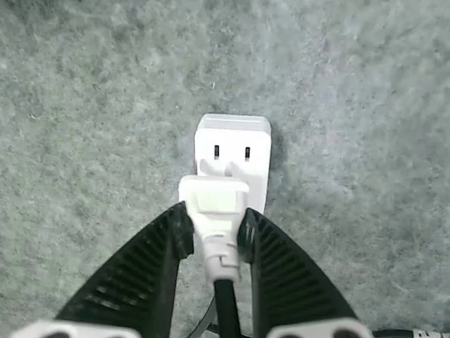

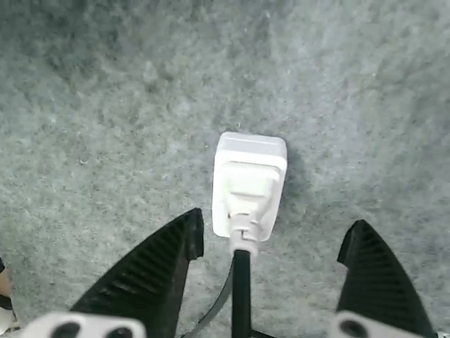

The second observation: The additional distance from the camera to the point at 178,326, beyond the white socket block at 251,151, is 9.9 cm.
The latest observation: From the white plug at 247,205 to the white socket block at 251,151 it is 2.2 cm.
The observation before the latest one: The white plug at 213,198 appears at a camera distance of 12.7 cm.
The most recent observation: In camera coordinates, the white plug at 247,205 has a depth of 12.4 cm.
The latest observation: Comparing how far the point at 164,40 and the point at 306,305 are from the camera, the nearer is the point at 164,40.
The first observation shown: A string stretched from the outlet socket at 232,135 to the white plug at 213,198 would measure 2.7 cm.
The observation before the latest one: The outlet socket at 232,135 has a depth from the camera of 13.7 cm.
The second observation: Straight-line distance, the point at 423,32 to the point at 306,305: 16.1 cm.
